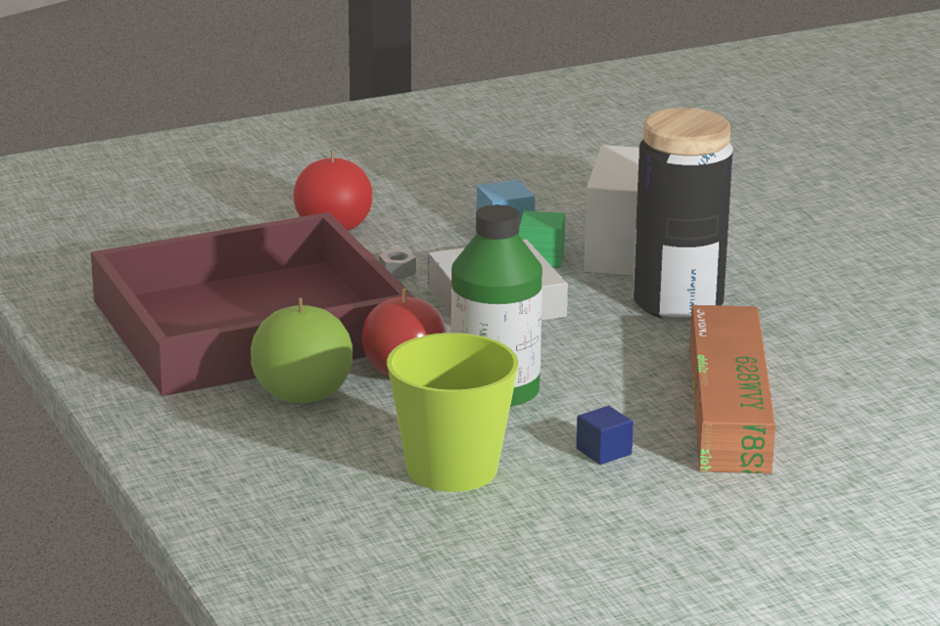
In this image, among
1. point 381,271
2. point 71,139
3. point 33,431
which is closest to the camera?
point 381,271

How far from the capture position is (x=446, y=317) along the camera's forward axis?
178.3 centimetres

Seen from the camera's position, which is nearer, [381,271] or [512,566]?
[512,566]

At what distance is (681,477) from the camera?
1.56 meters

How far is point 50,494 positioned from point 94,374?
61.94 inches

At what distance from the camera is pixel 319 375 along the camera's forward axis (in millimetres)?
1622

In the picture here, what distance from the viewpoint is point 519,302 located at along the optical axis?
63.80 inches

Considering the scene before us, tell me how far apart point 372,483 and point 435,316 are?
167 mm

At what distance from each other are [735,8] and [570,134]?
3.10 meters

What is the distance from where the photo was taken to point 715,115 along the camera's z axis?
5.753 ft

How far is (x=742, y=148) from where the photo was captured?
2.10m

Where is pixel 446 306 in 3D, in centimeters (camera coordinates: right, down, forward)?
(-1.8, -0.5, 179.5)

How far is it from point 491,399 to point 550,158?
1.953ft

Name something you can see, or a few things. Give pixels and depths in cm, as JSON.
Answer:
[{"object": "cube", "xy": [604, 434], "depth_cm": 156.9}, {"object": "cup", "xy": [452, 422], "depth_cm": 151.3}]

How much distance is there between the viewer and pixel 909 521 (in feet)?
4.97

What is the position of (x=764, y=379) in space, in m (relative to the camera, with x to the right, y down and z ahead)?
(0.201, 0.045, 1.612)

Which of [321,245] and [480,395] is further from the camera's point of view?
[321,245]

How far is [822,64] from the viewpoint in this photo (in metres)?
2.30
